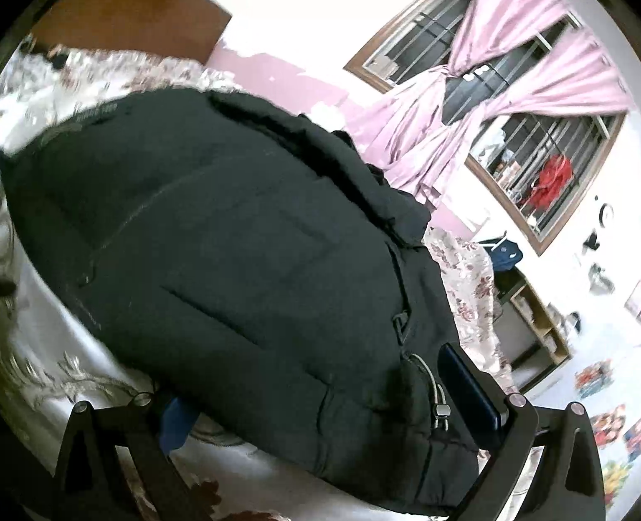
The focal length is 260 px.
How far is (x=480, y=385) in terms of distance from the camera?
2.71 inches

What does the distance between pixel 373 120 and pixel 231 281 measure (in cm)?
137.2

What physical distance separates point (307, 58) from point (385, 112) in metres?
0.576

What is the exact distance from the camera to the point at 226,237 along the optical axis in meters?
0.169

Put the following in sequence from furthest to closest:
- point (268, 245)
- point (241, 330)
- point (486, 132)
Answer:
1. point (486, 132)
2. point (268, 245)
3. point (241, 330)

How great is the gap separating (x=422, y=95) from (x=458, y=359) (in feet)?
4.825

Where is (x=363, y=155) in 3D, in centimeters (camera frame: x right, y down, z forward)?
(23.0, -57.3, 131.0)

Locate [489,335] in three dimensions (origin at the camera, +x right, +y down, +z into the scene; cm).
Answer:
(55.7, 24.4, 69.2)

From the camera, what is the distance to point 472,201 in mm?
1325

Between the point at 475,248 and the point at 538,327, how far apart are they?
2.559 feet

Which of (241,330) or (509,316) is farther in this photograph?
(509,316)

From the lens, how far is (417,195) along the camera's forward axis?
1320mm

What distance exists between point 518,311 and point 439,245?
0.668m

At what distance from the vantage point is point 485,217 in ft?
4.410

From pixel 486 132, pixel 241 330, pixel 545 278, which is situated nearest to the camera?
pixel 241 330

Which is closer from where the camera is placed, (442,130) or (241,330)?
(241,330)

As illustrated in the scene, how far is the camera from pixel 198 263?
145 mm

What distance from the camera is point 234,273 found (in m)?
0.155

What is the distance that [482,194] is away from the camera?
1292 millimetres

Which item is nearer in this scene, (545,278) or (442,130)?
(442,130)

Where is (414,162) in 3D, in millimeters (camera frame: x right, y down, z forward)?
(500, -531, 1251)

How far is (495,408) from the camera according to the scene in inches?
2.24

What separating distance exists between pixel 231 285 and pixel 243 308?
16mm
